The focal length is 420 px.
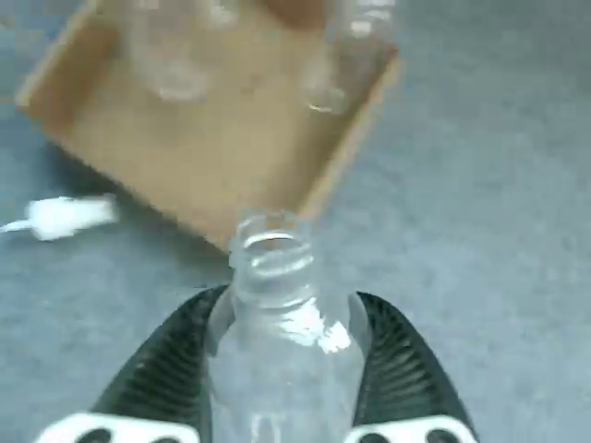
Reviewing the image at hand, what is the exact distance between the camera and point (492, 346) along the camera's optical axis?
27.3cm

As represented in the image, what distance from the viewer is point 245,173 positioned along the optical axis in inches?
10.19

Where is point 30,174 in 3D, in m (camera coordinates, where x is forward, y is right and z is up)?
(0.243, -0.160, 0.027)

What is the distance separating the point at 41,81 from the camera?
0.210 meters

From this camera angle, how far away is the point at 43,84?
0.212 m

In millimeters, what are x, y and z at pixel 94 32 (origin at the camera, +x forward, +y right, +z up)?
(226, -114, 102)

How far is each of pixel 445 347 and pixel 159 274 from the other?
0.185 meters

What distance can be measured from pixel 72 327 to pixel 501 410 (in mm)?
270

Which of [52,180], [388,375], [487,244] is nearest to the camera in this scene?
[388,375]

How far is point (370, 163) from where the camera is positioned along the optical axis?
0.272 meters

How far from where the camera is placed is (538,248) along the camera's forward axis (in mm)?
284

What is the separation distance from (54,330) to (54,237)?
54 mm

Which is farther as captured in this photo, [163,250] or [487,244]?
[487,244]

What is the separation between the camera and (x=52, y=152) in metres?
0.246

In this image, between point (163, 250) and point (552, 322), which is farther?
point (552, 322)

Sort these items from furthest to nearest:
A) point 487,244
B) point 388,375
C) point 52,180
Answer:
point 487,244 > point 52,180 > point 388,375

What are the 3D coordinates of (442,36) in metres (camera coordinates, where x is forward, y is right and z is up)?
(0.288, 0.094, 0.128)

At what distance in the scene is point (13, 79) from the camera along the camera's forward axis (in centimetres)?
24.5

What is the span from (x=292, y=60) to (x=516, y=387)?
0.847ft

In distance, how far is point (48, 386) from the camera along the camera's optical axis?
0.234 metres

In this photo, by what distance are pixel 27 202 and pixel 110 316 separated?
0.267 ft

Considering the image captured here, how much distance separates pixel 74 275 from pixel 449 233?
233 millimetres
